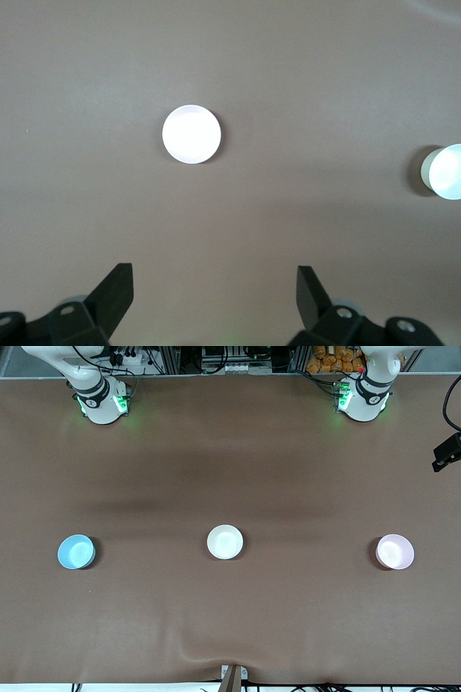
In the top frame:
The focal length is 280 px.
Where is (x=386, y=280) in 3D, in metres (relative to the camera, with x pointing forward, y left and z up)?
(0.668, -0.371, -0.251)

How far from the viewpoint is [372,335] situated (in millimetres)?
100

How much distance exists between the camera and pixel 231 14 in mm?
582

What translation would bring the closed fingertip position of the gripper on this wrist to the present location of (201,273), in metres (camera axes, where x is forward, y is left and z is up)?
(0.504, 0.063, -0.171)

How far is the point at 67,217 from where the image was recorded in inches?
25.50

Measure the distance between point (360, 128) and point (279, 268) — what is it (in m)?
0.372

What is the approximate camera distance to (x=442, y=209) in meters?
0.644

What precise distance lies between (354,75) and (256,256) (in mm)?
462

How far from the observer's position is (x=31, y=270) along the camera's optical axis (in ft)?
2.190

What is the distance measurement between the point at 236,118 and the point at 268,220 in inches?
9.68

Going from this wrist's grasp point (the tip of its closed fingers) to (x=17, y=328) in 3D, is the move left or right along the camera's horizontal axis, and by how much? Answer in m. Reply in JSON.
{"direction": "left", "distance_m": 0.066}

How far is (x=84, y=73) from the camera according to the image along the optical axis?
23.60 inches

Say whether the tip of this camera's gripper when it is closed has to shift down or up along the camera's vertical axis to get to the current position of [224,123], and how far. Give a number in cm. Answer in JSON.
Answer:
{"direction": "up", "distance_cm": 17.8}

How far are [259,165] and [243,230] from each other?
158 mm

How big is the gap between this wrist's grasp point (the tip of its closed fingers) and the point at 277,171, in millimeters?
486

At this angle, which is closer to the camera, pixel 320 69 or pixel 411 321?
pixel 411 321

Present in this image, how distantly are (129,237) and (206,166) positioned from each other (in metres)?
0.252

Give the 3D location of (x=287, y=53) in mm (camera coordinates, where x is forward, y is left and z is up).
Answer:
(594, -117, 261)

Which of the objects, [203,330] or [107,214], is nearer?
[107,214]

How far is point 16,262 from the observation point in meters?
0.664

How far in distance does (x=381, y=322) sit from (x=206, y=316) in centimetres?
43.2

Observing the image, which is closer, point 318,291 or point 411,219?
point 318,291

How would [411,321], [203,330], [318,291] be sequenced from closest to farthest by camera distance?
[411,321], [318,291], [203,330]

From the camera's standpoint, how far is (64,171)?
0.632m

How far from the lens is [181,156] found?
0.601m

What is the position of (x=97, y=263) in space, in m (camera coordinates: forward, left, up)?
(0.665, 0.324, -0.210)

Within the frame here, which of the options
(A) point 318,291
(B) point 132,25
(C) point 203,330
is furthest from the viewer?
(C) point 203,330
